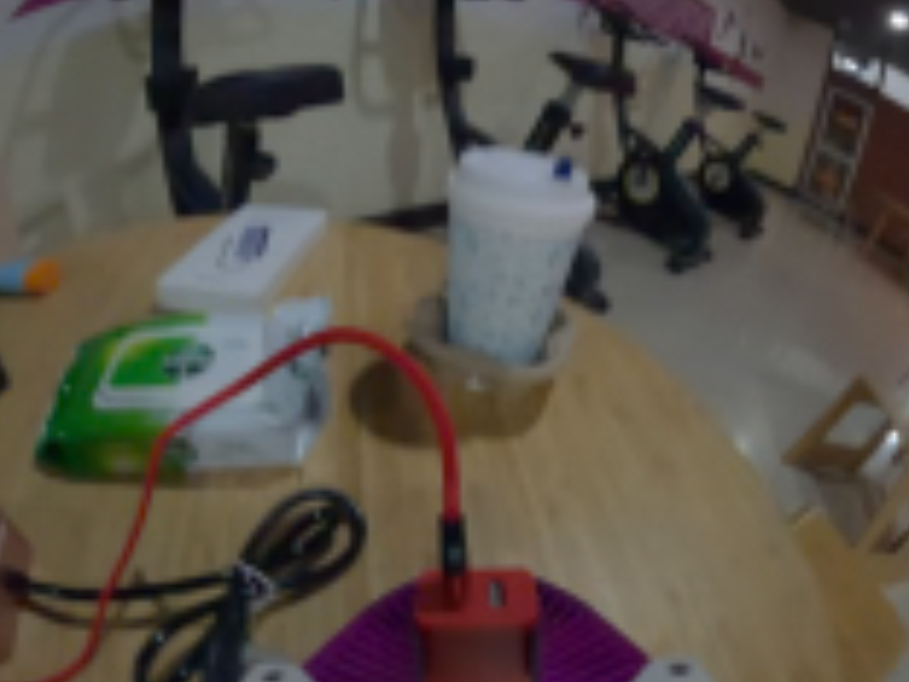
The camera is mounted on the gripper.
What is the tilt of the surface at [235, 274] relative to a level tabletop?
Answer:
2 degrees
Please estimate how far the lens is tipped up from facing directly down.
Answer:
56 degrees
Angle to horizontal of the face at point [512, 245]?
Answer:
85 degrees
